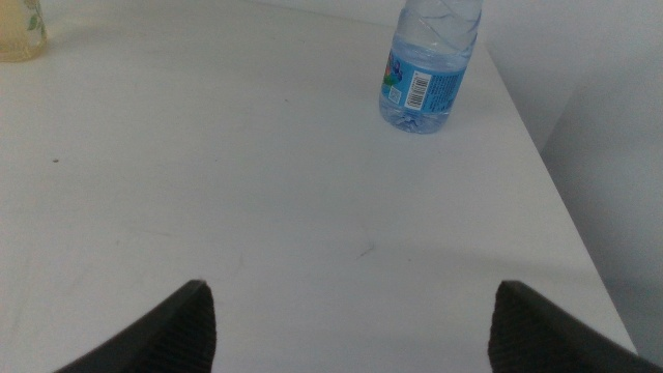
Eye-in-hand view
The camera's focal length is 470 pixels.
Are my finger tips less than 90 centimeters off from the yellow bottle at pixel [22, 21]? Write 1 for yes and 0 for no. 1
